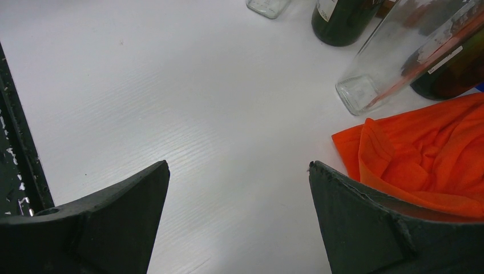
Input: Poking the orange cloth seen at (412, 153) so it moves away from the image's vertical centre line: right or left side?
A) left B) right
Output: A
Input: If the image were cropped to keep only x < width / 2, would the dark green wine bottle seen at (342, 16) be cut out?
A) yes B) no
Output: A
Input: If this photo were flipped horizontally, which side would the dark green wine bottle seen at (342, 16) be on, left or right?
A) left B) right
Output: A
